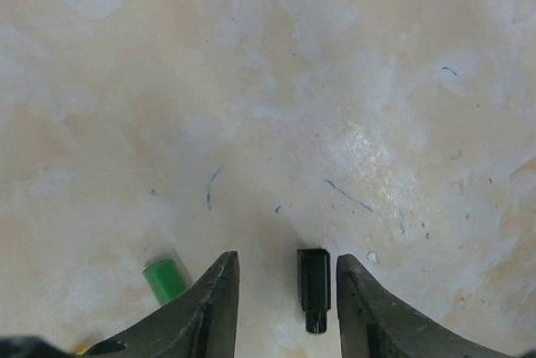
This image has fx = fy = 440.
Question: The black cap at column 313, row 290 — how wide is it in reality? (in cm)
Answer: Approx. 1.2 centimeters

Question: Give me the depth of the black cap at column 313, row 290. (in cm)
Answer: Approx. 17.1 centimeters

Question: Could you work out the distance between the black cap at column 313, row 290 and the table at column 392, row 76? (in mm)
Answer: Approx. 92 millimeters

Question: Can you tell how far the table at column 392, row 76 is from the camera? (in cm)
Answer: Approx. 17.6 centimeters

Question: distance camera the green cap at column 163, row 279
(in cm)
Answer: Approx. 16.8 centimeters

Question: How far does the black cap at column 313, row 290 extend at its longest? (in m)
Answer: Approx. 0.035 meters

